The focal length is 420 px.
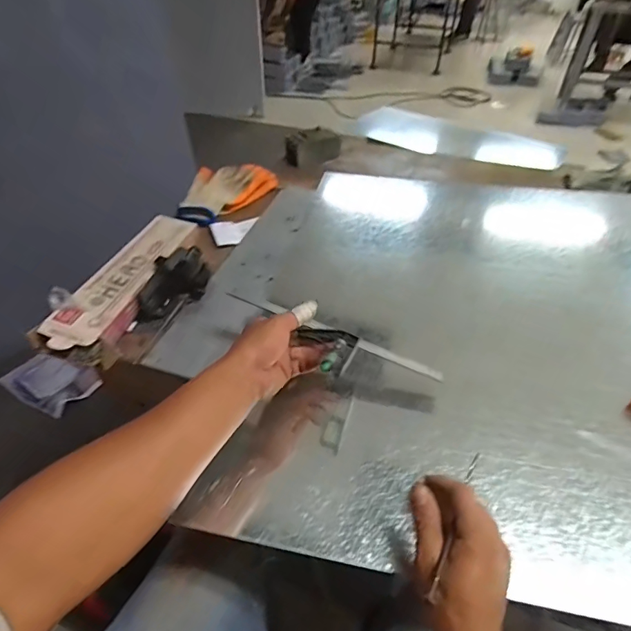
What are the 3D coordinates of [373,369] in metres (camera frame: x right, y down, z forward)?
(0.081, 0.076, 0.593)

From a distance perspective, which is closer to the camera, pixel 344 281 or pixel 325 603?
pixel 344 281

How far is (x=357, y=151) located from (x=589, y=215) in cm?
61.9

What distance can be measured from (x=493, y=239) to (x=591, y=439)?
1.366 feet

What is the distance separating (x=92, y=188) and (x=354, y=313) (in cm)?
109.3

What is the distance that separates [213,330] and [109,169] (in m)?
1.054

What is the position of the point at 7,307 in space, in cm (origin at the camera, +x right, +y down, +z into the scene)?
(-92.0, -2.4, 127.9)

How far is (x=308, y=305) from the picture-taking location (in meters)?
0.501

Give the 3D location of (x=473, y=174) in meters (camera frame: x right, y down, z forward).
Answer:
(0.422, -0.376, 1.127)

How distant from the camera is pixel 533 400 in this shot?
0.545 metres

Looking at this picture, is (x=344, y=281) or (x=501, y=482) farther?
(x=344, y=281)

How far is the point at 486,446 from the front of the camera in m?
0.493

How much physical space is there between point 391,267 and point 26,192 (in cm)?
94.3

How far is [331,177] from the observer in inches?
40.50

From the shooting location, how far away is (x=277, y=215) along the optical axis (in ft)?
2.946

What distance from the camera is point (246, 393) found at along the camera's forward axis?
43.3cm

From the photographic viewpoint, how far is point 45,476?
0.323m

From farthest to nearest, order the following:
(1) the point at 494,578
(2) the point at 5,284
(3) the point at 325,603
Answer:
(2) the point at 5,284, (3) the point at 325,603, (1) the point at 494,578

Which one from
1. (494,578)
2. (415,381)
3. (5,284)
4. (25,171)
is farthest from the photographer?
(5,284)

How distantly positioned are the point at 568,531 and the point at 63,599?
17.73 inches

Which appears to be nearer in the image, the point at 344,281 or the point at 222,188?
the point at 344,281

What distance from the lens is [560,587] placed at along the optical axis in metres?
0.385

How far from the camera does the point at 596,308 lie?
0.665 metres
